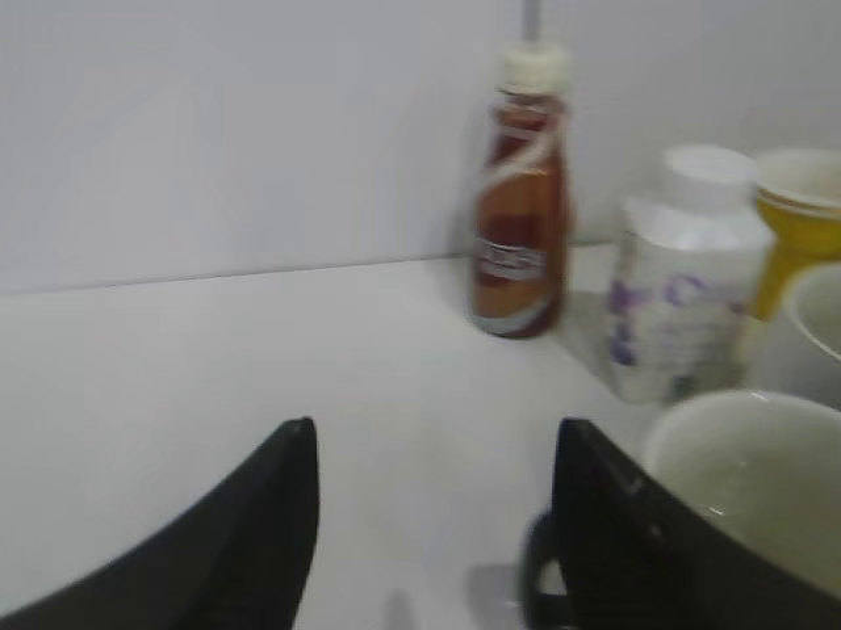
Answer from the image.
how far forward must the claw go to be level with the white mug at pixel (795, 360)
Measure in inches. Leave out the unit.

4.6

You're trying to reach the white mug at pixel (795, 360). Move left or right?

right

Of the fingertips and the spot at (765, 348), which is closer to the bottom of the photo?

the fingertips

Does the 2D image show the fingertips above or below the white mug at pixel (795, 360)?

below

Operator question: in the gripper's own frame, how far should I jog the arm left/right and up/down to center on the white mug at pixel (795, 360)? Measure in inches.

right 5.3; down 1.4

